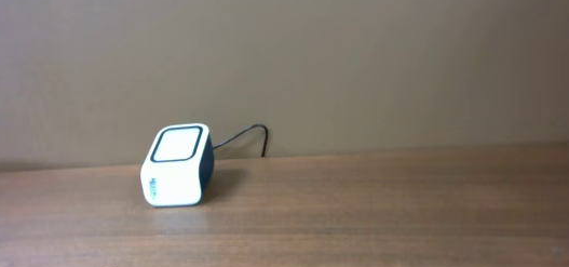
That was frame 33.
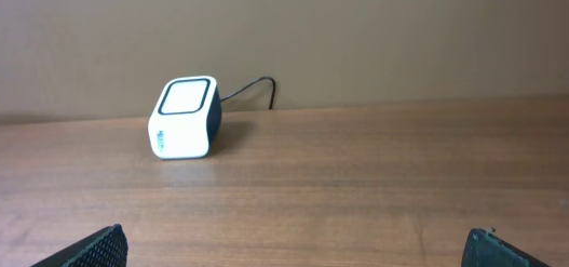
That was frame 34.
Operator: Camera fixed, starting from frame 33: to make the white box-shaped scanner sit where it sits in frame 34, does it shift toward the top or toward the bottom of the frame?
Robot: toward the top
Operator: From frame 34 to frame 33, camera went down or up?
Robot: up
